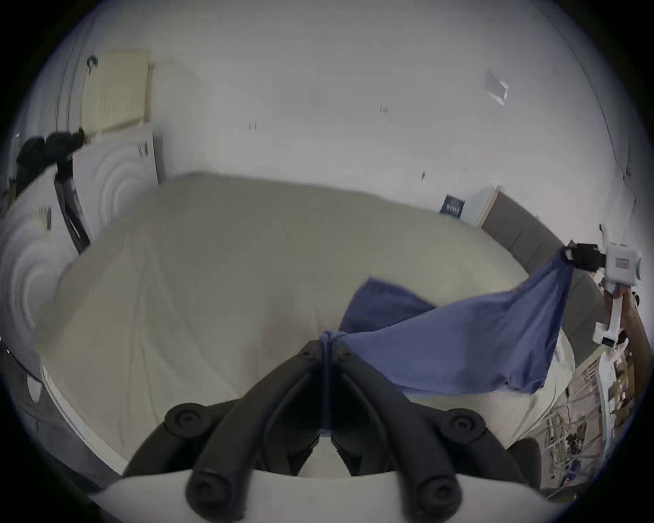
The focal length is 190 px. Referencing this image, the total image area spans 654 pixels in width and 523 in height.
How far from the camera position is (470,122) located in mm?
721

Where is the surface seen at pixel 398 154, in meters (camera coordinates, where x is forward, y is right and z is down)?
(0.896, 0.385, -0.586)

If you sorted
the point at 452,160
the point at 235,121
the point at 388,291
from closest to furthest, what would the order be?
the point at 388,291 < the point at 235,121 < the point at 452,160

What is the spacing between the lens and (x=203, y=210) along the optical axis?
22.20 inches

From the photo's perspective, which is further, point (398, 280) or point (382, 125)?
point (382, 125)

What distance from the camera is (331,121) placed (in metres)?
0.787

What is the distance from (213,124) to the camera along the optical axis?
0.736m

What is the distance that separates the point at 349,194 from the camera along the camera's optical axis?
3.034 ft

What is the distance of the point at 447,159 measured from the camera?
2.932 feet

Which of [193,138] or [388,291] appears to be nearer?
[388,291]

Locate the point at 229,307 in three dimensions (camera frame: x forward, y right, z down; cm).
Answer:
(33.3, -18.6, 8.6)

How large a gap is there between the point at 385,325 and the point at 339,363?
0.316 meters

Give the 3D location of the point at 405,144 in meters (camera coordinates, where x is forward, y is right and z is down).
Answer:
(0.857, 0.420, -0.634)

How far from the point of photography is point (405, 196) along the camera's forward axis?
1058 millimetres

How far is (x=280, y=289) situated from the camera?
39.1cm

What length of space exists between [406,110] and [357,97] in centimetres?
26.5

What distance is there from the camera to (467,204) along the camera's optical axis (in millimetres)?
1072

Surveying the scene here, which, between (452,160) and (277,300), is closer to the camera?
(277,300)

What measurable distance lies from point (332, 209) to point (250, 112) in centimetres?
68.0

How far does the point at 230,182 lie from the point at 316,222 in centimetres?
52.8

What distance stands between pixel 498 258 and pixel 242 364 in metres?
1.148

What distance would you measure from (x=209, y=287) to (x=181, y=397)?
0.225 meters

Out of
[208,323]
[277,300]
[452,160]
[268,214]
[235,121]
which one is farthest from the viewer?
[452,160]
